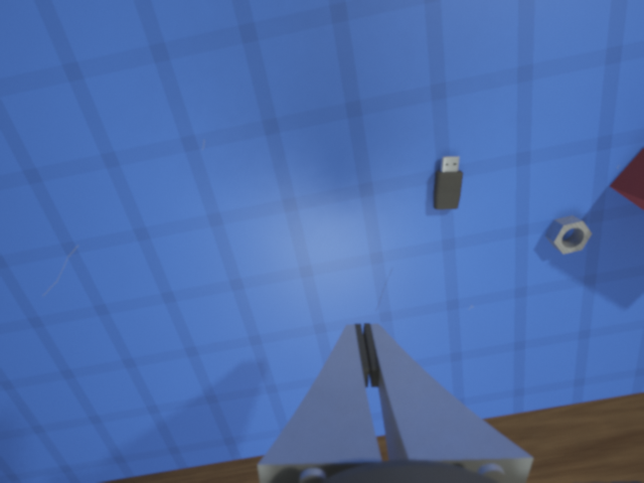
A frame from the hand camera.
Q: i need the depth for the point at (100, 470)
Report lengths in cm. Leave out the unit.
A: 26.3
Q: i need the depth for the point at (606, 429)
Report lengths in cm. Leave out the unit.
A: 58.5
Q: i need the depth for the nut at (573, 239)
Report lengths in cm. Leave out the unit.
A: 19.9
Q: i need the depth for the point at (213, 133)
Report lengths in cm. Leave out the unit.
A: 17.5
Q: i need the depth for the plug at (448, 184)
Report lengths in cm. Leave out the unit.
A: 18.2
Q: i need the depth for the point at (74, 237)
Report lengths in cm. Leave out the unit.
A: 19.3
